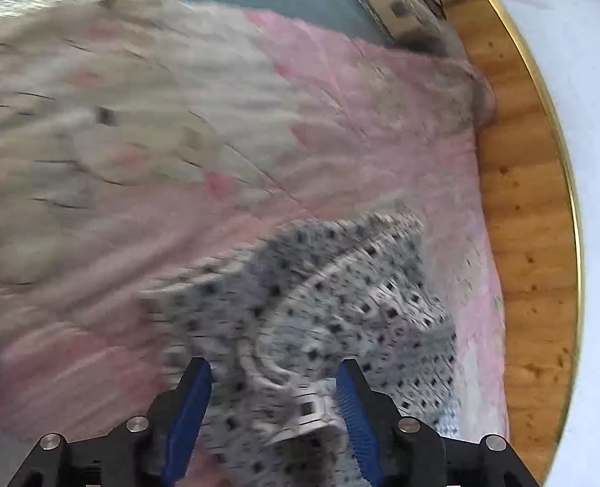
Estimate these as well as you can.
Prompt: Point (x=118, y=316) is how far from the camera? Tell me briefly.
Response: Its depth is about 0.121 m.

Prompt: How far apart are point (x=68, y=244) and point (x=284, y=95) in real space, point to point? Tell me briefly.
Response: I get 0.189 m.

Prompt: Tell me how far into the scene point (x=264, y=161) sits, measured from the camera. Tell me briefly.
Response: About 0.202 m.

Prompt: Which one is closer up, point (x=68, y=244) or point (x=256, y=207)? Tell me briefly.
Response: That would be point (x=68, y=244).

Prompt: distance from camera to point (x=163, y=170)? Tell me briefly.
Response: 0.153 m from the camera.

Prompt: distance from camera to point (x=61, y=222)? Tell me briefly.
Response: That's 0.111 m.

